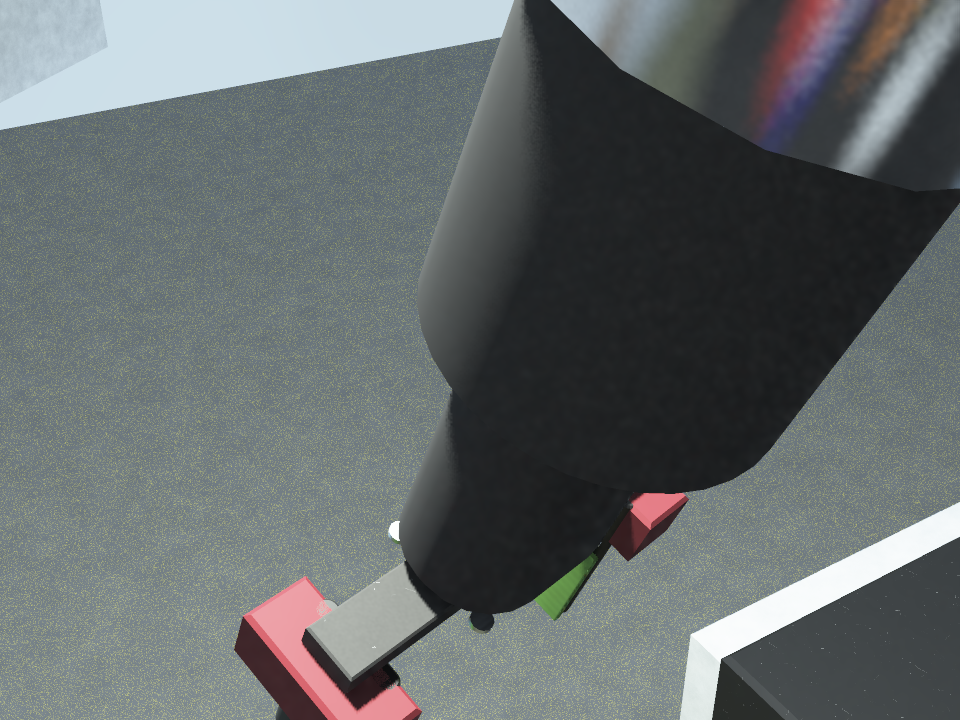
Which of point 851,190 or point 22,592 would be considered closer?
point 851,190

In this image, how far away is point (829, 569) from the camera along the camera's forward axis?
164.5cm

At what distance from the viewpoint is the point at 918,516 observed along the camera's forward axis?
82.28 inches

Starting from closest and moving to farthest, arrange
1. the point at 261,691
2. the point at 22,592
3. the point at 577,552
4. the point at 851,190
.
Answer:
the point at 851,190
the point at 577,552
the point at 261,691
the point at 22,592

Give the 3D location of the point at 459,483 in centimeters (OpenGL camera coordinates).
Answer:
(-0.4, -2.1, -20.1)

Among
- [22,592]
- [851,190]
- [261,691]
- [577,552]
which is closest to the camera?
[851,190]

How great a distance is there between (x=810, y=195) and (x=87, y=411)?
2.407 m

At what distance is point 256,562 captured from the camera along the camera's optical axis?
1993mm

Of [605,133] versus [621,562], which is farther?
[621,562]

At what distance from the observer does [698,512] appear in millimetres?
2102

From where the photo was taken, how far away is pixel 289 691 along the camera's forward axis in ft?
0.718

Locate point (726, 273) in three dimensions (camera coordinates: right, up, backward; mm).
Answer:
(30, 11, -141)

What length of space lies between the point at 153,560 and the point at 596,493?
6.294ft

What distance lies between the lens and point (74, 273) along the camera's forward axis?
2.897 meters

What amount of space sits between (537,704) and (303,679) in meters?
1.584

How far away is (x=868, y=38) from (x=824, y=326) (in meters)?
0.049

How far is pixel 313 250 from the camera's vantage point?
3000 millimetres

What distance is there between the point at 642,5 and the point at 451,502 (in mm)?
109

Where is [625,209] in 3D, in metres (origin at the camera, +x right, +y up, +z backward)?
(0.018, 0.018, -0.140)

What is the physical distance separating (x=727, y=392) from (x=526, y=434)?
31mm

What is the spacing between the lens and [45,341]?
8.592 feet

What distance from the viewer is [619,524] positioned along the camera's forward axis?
269 millimetres
